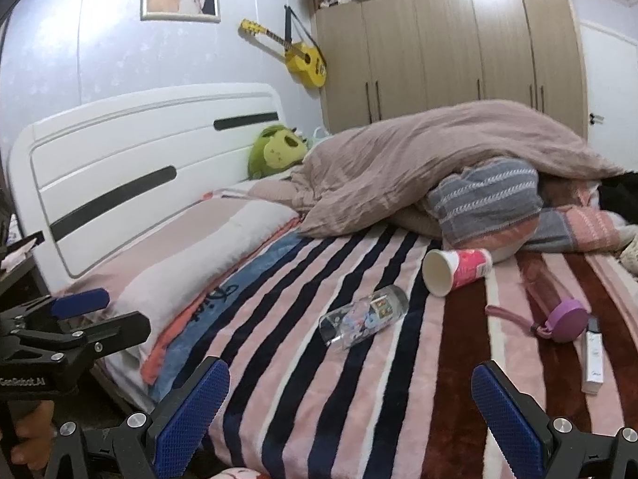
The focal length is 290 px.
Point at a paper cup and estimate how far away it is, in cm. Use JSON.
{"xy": [448, 270], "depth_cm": 46.3}
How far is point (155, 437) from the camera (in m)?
0.060
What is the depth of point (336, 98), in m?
2.028
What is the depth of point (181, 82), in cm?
91.1
